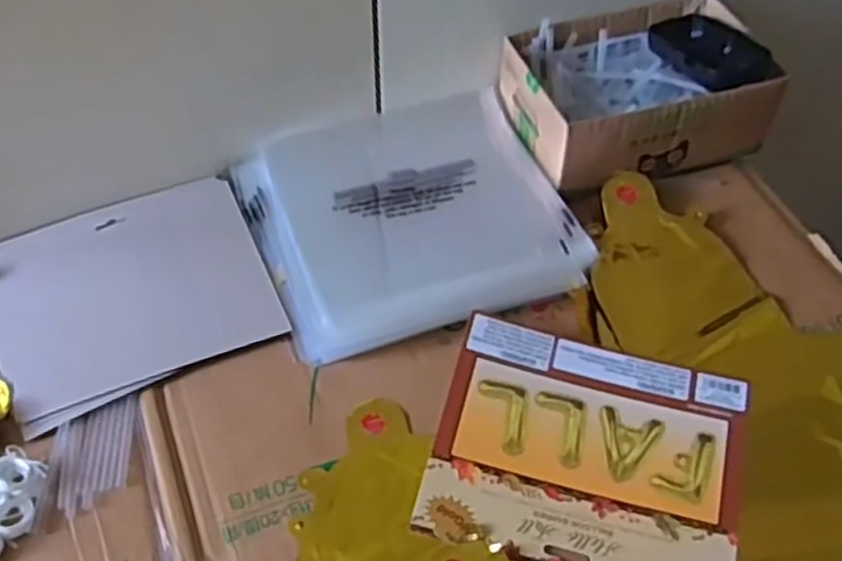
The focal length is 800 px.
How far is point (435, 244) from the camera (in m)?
0.609
